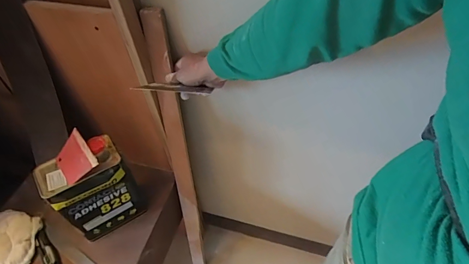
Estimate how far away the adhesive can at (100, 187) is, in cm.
78.0
